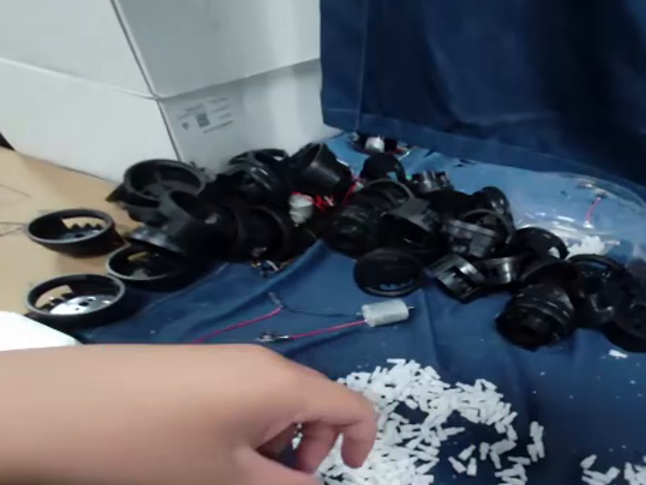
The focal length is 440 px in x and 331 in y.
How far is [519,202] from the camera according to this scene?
52.7 cm

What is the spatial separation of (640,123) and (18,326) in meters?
0.51

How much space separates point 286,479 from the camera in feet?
0.56

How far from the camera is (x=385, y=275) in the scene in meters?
0.37

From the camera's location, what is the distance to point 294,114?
595 millimetres

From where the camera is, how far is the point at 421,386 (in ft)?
0.92

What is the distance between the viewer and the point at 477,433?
244mm

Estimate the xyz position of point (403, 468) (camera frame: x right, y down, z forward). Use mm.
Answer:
(42, 173, 224)

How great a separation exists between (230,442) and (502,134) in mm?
438

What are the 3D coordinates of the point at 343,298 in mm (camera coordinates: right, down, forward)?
(17, 61, 378)

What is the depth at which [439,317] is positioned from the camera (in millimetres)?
344

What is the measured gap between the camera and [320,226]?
440 mm

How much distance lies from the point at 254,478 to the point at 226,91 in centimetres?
43.6

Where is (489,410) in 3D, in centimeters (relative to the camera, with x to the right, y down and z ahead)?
(10.7, 14.5, 25.7)

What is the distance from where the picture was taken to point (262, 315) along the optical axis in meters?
0.36

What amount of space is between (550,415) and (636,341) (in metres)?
0.13
